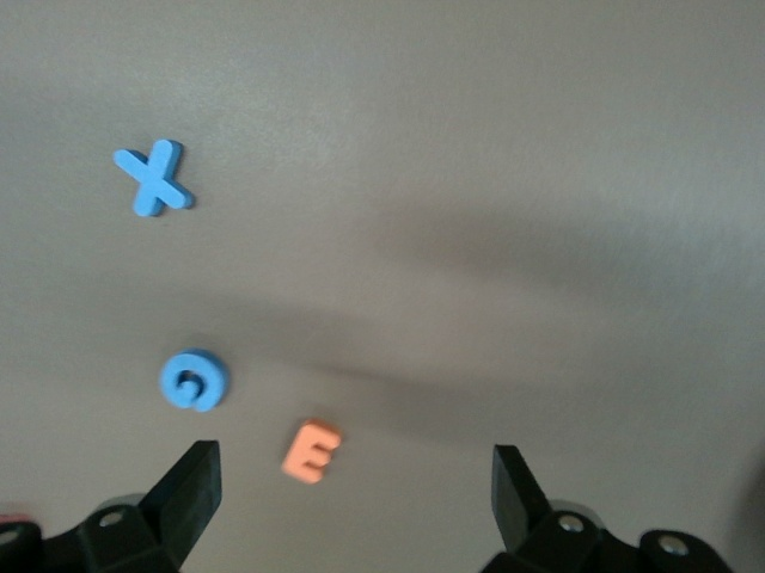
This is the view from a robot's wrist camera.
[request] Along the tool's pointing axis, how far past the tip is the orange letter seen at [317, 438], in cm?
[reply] 7.3 centimeters
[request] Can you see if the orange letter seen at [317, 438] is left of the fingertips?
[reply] yes
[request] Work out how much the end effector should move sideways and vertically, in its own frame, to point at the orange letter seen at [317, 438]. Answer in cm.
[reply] left 2.5 centimeters / down 2.0 centimeters
